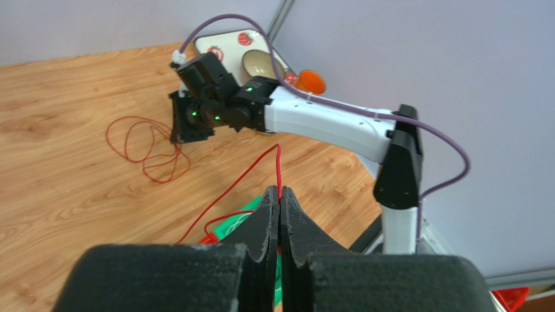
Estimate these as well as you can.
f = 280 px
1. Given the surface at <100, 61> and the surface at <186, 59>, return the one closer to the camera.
The surface at <100, 61>
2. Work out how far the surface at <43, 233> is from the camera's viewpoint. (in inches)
17.4 inches
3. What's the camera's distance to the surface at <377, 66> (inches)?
31.0 inches
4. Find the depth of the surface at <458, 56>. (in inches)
25.4 inches
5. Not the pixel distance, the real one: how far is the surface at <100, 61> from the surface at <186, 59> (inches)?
7.9 inches
